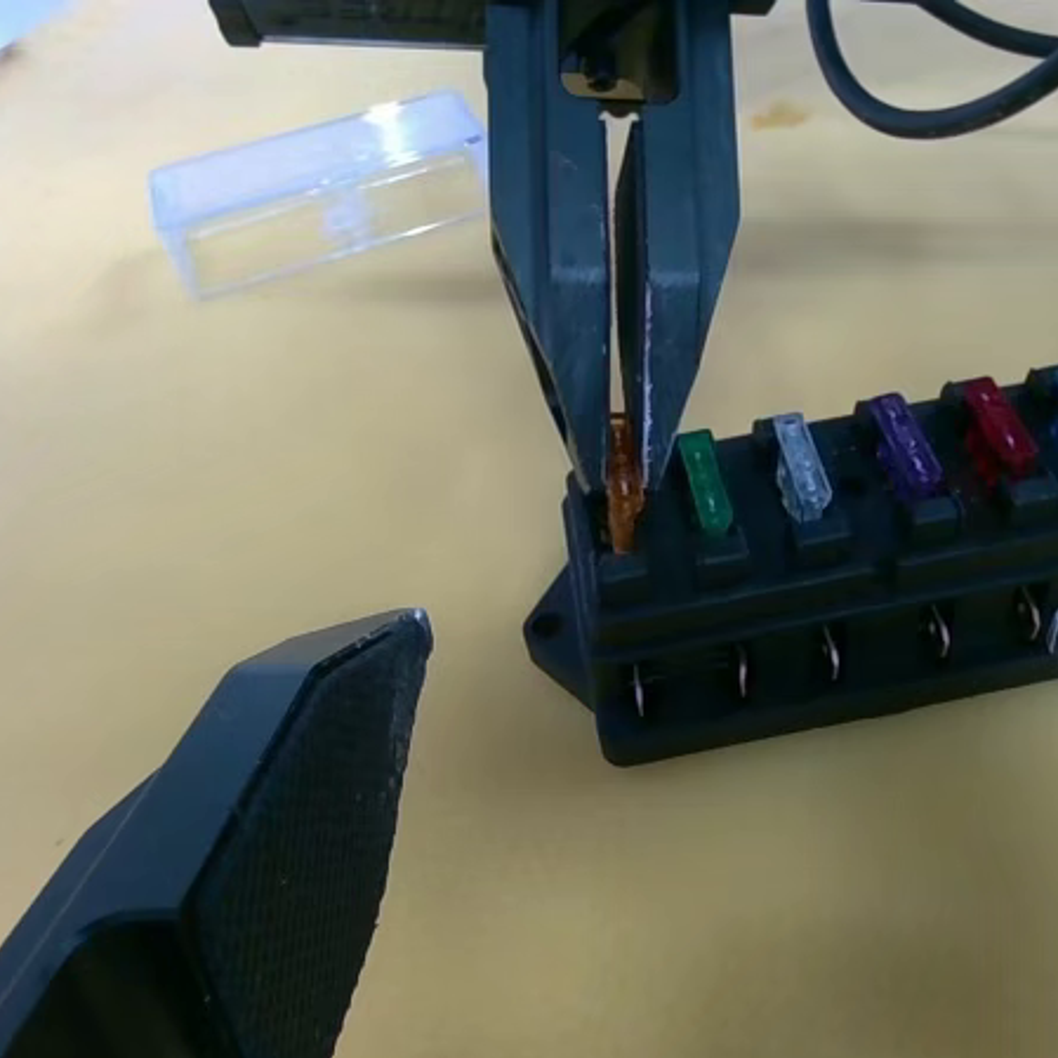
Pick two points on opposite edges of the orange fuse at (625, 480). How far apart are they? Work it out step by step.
Actual span ≈ 2.1 cm
Endpoints: (625, 415), (625, 552)
Span in the image = 552 - 415 = 137 px
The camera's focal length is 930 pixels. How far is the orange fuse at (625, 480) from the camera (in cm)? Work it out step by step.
Distance = focal length * actual span / span in the image = 930 * 2.1 / 137 = 14.3 cm
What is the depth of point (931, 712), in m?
0.155
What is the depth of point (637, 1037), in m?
0.124
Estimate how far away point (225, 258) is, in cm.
26.7
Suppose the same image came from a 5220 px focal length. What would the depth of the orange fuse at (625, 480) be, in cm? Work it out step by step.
Distance = focal length * actual span / span in the image = 5220 * 2.1 / 137 = 80.0 cm
